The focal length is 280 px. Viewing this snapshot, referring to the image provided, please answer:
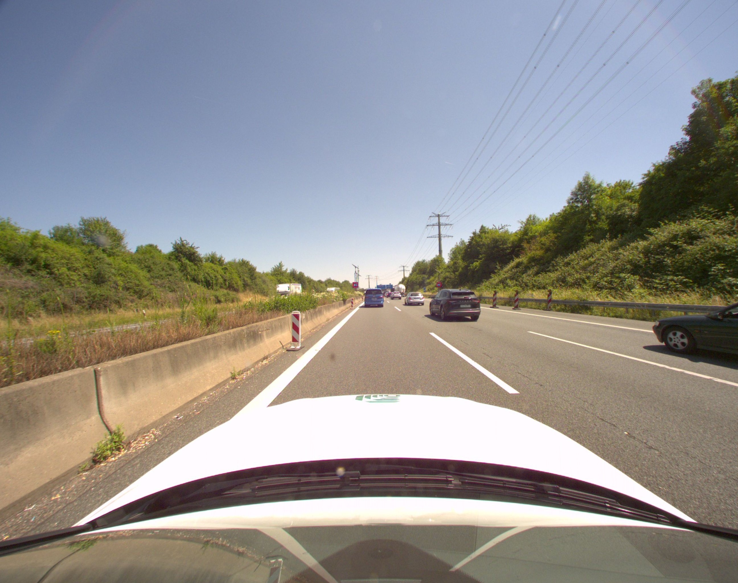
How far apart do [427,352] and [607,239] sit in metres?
29.3

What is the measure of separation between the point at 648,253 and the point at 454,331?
17.0 metres

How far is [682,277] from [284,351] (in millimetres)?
18908

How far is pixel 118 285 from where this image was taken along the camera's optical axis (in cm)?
2766

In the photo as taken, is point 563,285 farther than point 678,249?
Yes

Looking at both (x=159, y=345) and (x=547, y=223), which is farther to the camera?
(x=547, y=223)

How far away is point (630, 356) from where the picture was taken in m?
6.01

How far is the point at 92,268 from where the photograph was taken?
26645 mm

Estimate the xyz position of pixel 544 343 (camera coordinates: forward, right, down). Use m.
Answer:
(7.54, 4.65, 1.45)

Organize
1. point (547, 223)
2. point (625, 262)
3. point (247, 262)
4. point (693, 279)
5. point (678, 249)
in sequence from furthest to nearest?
point (247, 262)
point (547, 223)
point (625, 262)
point (678, 249)
point (693, 279)

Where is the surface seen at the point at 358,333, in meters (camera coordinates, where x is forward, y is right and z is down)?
(10.16, -0.59, 1.57)

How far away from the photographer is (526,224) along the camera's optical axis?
4211cm

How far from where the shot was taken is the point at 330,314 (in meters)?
16.5

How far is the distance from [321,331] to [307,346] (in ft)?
9.49

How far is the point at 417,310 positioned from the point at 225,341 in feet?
57.5

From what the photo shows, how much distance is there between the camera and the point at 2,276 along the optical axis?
20005 millimetres

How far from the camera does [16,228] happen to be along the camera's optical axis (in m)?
23.9

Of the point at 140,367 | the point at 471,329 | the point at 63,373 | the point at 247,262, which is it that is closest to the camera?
the point at 63,373

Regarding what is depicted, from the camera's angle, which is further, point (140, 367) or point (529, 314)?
point (529, 314)

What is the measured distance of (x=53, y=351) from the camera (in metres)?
3.19

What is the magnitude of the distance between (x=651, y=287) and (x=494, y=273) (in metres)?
32.6

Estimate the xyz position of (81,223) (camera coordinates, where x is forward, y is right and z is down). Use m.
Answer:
(32.07, -34.04, -7.61)

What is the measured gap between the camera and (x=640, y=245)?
18.6m
